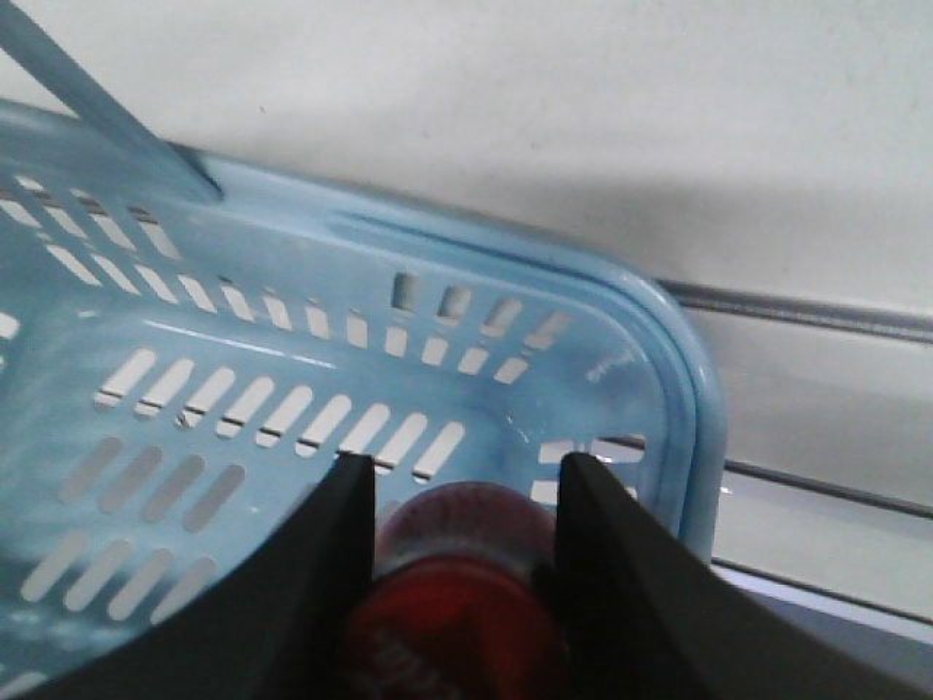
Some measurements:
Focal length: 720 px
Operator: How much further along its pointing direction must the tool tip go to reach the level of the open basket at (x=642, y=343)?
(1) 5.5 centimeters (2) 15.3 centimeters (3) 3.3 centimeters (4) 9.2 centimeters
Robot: 1
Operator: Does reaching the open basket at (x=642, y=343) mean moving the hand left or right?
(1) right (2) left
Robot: 1
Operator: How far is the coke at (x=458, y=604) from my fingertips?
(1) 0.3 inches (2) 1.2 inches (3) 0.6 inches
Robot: 2
